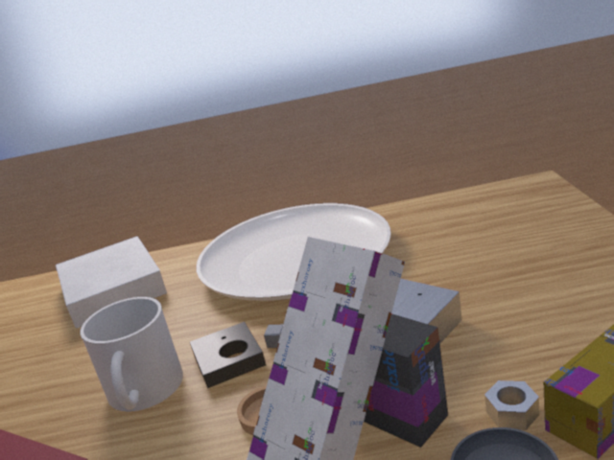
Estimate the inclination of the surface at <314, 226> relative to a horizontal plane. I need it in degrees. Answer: 15°
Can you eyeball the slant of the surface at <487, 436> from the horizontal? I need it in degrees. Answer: 70°
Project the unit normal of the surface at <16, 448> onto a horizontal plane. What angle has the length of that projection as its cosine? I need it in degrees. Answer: 90°
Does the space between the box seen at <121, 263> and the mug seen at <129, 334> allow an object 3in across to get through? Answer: yes
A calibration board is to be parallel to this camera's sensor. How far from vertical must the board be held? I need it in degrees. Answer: 24°
